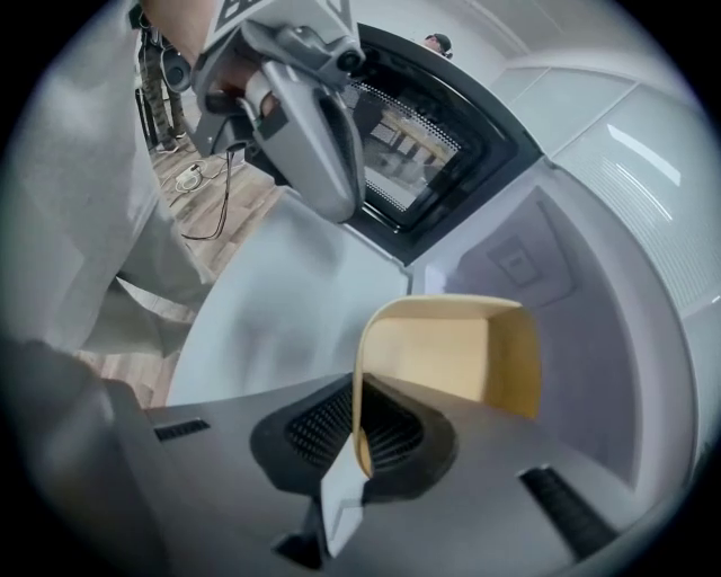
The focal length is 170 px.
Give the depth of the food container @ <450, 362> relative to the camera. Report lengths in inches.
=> 5.5
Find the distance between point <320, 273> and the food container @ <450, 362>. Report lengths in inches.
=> 7.2
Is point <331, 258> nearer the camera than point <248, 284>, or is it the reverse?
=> point <248, 284>
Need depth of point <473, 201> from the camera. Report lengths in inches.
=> 6.3
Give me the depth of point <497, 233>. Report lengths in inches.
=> 7.2
